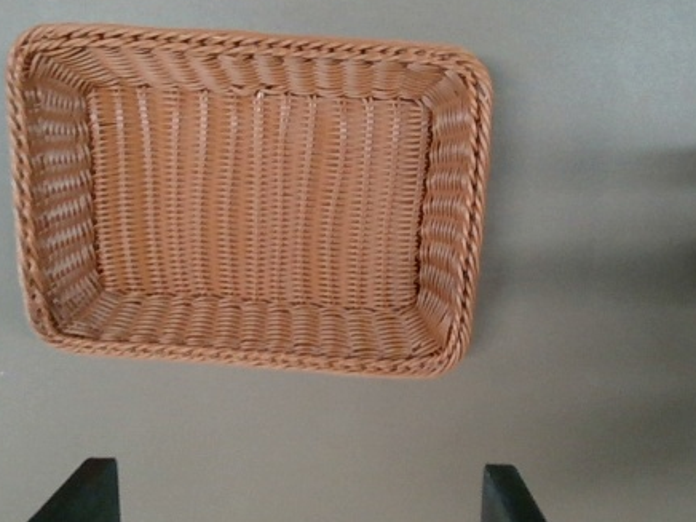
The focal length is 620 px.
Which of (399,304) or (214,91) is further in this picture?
(399,304)

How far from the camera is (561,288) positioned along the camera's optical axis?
0.520m

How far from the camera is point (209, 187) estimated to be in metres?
0.507

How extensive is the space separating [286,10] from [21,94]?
0.204m

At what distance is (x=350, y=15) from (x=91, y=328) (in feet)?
1.054

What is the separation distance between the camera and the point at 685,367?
53.3 cm

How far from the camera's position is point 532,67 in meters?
0.481

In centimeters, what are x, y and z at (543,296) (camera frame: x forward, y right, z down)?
(52.2, 16.4, 3.0)

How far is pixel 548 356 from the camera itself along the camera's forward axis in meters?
0.534

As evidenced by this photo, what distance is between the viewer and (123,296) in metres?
0.528

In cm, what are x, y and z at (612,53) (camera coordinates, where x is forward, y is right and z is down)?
(47.7, 20.4, -16.0)

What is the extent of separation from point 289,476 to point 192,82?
35.4 cm

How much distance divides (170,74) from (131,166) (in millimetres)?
85

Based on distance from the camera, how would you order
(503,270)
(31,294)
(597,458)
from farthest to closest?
(597,458) > (503,270) > (31,294)

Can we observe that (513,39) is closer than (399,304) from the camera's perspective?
Yes

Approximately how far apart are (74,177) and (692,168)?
19.49 inches

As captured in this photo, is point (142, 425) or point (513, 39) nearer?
point (513, 39)

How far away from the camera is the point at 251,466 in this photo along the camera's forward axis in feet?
1.852

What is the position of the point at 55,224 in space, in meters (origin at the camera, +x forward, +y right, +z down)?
(0.482, -0.230, -0.029)

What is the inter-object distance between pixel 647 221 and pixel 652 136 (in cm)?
6.8

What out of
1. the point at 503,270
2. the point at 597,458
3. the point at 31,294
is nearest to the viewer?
the point at 31,294

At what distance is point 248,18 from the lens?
1.569ft

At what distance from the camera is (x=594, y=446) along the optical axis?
551mm
